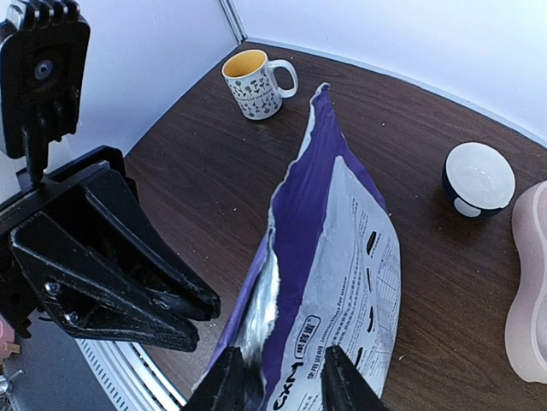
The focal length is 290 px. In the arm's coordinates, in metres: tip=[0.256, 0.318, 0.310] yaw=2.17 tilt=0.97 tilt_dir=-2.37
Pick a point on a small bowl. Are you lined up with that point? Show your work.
Small bowl: at (477, 175)
Going straight down, the gripper lands at: (282, 358)
Offset right in the picture ≈ 0.245 m
Offset up in the picture ≈ 0.225 m
Picture right, in the arm's axes = (cos(yaw), sin(yaw)) = (cos(2.17), sin(2.17)) = (-0.564, 0.826)
Picture up, in the arm's axes = (-sin(yaw), cos(yaw)) = (-0.826, -0.564)
Move = offset right × picture right + offset up × picture up = 0.245 × (-0.564, 0.826) + 0.225 × (-0.826, -0.564) = (-0.324, 0.075) m
Target = tip + move = (0.256, 0.318) + (-0.324, 0.075) = (-0.068, 0.393) m
Length of the move = √((-0.324)² + 0.075²) = 0.333 m
Lined up (within 0.02 m)? 0.333 ≥ 0.02, so no
